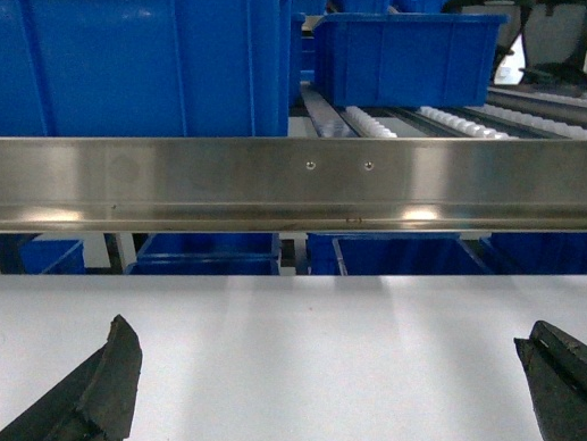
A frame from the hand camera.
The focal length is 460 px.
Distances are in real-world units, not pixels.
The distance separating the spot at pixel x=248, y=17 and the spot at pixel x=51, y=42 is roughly 0.182 m.
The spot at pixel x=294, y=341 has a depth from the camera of 0.462 m.
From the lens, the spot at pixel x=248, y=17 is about 0.412 m away.
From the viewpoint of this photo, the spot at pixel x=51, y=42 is 0.424 m away.
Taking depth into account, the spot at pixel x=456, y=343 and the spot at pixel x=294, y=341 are 0.166 m apart.
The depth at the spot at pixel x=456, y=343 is 0.462 m.
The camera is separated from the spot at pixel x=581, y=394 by 0.078 m.
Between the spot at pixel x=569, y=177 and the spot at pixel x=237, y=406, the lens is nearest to the spot at pixel x=237, y=406.
